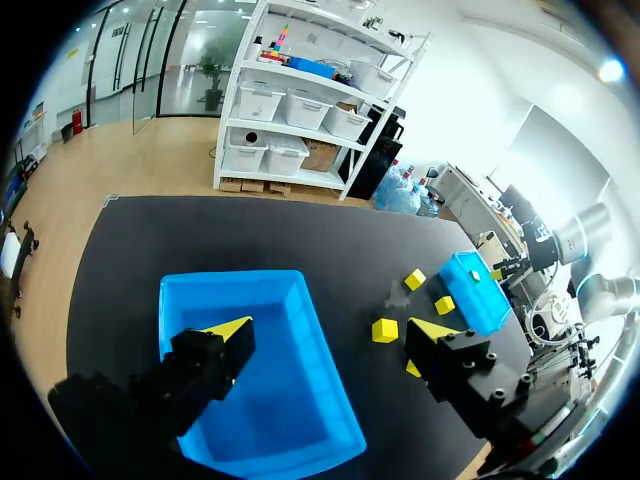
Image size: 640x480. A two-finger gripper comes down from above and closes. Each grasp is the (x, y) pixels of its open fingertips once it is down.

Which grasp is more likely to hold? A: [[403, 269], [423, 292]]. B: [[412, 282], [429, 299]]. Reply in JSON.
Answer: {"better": "A", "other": "finger_hits_object"}

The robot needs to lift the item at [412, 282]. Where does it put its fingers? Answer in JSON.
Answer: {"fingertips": [[404, 272], [421, 289]]}

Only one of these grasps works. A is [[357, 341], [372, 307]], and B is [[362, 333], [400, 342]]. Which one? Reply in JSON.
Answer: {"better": "B", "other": "misses"}

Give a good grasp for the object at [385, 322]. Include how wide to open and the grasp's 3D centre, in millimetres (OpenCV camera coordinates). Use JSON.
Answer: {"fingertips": [[374, 350], [385, 315]], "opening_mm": 72, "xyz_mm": [82, 142, 312]}

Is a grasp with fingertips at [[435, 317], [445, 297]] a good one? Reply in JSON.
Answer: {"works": true}

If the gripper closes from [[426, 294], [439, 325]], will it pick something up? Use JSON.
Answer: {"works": false, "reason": "misses"}

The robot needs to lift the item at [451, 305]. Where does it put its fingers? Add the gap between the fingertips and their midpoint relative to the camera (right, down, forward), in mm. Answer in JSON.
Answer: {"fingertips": [[437, 293], [449, 322]], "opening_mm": 76, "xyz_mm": [256, 143, 409]}

